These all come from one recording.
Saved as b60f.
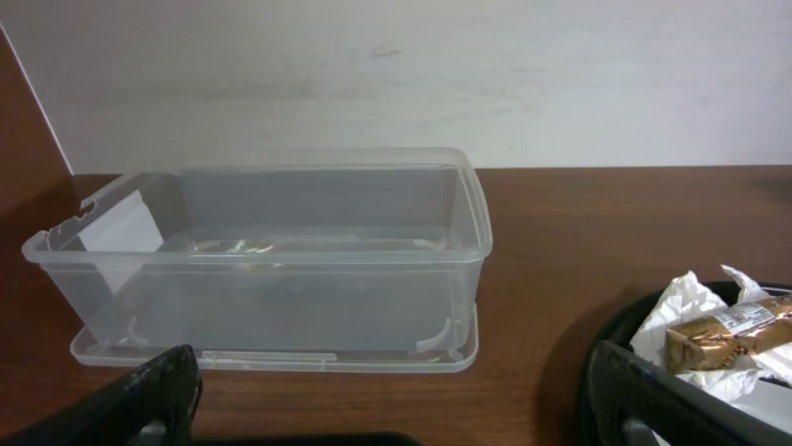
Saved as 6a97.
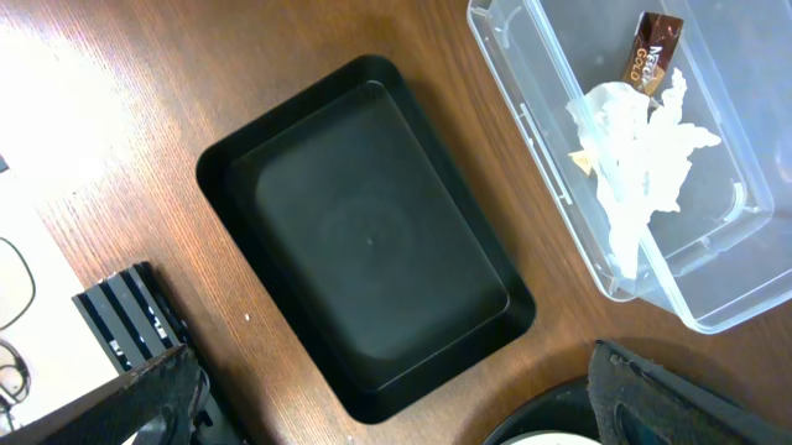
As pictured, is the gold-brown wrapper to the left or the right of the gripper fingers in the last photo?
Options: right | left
right

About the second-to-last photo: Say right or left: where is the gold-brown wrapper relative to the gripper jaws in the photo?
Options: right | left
right

